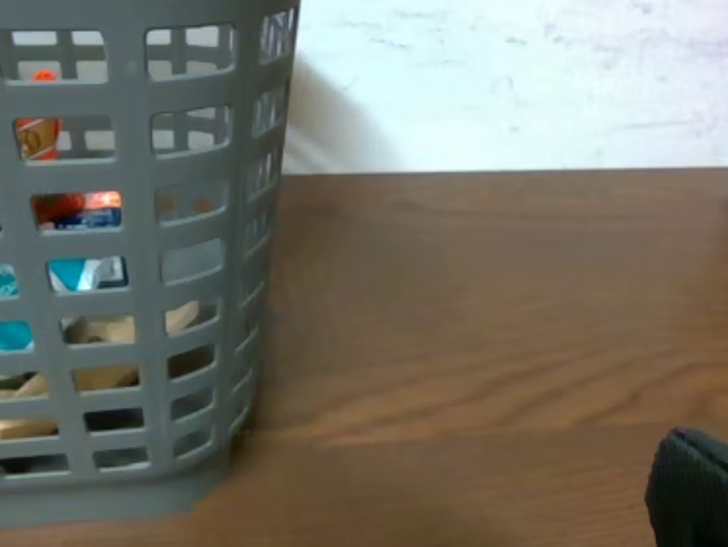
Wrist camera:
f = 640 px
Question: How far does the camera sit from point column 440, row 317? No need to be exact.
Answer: I'd estimate 44 cm.

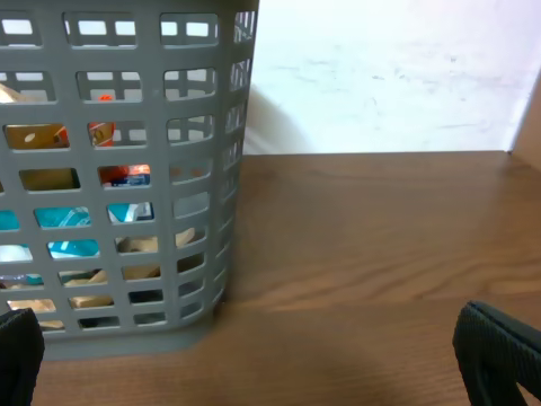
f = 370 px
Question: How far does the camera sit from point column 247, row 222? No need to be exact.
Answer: I'd estimate 45 cm.

